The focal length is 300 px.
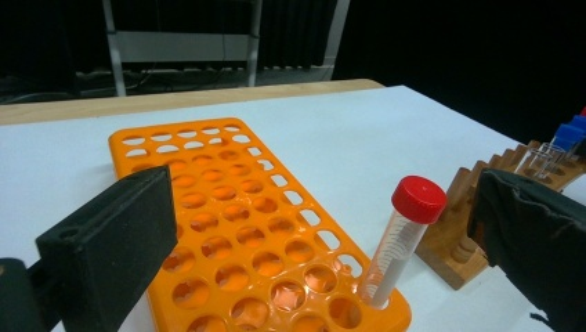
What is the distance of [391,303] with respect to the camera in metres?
0.166

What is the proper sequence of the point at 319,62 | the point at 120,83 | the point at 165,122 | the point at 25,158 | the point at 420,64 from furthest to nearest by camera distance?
the point at 319,62, the point at 120,83, the point at 420,64, the point at 165,122, the point at 25,158

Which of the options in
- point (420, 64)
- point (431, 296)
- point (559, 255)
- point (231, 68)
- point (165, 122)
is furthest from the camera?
point (231, 68)

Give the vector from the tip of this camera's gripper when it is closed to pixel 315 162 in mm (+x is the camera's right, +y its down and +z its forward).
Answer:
(18, -11, 248)

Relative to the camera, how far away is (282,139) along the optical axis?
0.392 m

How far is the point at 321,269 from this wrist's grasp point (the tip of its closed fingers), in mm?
89

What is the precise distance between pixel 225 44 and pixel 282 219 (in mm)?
1730

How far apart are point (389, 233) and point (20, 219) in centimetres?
26.5

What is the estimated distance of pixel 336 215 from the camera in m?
0.290

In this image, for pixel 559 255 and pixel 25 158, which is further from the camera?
pixel 25 158

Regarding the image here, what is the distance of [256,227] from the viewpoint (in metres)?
0.197

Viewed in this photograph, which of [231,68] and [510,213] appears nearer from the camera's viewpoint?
[510,213]

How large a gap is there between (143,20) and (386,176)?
1796 millimetres

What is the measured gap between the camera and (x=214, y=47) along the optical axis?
66.56 inches

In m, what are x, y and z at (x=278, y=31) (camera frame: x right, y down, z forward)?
(-0.104, -1.038, 2.299)

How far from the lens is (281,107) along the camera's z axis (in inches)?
18.61

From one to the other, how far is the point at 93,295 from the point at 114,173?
10.36 inches

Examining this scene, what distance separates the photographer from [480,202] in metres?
0.083

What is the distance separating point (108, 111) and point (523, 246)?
1.520ft

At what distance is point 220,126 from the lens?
0.295 m

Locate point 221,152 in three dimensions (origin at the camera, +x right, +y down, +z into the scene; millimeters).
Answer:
(-61, -11, 259)

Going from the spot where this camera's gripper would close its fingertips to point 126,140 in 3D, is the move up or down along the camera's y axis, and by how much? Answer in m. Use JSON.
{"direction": "up", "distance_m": 0.029}

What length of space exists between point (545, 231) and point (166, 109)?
45.3 cm

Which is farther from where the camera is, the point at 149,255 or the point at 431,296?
the point at 431,296

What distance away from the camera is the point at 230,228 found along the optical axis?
0.191 metres

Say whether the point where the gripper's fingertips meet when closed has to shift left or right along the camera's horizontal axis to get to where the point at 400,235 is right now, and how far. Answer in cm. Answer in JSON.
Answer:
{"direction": "right", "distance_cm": 3.8}

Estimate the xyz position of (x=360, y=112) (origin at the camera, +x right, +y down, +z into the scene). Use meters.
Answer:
(0.116, -0.091, 0.512)
